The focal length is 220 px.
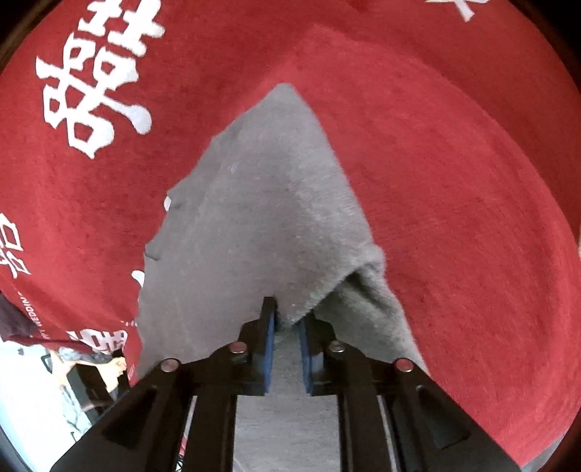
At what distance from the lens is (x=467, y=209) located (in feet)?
0.285

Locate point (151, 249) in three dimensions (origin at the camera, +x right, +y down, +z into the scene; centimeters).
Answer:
(-22.0, 0.3, 31.9)

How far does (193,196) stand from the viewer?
236 mm

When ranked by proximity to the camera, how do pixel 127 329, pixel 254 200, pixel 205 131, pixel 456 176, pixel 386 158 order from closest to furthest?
pixel 456 176, pixel 386 158, pixel 254 200, pixel 205 131, pixel 127 329

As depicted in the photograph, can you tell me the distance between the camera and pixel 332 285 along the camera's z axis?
0.341ft

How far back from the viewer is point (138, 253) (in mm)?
339

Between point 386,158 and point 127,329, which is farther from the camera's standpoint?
point 127,329

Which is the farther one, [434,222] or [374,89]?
[374,89]

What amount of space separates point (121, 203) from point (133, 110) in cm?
13.9

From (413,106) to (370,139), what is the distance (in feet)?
0.131

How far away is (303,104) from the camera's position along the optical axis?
5.81 inches

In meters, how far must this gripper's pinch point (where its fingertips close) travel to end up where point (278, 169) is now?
0.092

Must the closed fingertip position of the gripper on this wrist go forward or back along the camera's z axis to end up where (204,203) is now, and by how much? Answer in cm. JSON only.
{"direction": "forward", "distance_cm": 8.2}

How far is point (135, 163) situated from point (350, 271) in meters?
0.269

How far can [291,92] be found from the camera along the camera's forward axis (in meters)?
0.156

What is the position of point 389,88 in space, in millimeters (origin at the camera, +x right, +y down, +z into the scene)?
(72, -112, 114)

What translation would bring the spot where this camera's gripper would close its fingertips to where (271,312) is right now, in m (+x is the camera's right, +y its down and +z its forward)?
(-0.009, -0.004, -0.019)

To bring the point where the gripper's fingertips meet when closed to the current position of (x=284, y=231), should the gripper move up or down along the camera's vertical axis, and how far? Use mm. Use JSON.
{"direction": "up", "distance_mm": 47}

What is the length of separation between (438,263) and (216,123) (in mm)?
253

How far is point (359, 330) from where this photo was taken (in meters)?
0.103

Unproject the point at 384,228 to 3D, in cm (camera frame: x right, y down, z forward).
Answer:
(5.3, -1.1, 11.3)

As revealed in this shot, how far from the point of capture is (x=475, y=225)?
8.4cm

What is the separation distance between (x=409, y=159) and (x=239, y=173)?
128 mm

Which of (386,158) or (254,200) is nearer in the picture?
(386,158)

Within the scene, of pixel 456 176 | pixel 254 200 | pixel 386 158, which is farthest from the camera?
pixel 254 200

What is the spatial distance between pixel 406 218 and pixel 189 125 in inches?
9.38

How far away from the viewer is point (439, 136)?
9.6 centimetres
